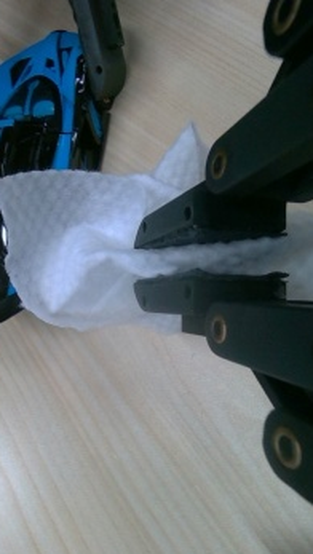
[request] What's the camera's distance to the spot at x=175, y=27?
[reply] Maybe 17.4 centimeters.
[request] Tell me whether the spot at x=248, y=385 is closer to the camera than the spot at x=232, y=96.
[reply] yes
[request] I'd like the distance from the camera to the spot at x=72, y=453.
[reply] Somewhere near 15.0 centimeters.
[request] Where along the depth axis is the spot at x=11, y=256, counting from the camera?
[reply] The depth is 11.2 centimeters.
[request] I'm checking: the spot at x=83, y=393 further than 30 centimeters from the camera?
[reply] no
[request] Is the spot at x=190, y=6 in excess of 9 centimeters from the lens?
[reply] yes
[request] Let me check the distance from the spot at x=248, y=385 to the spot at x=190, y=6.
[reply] Around 17.5 centimeters.
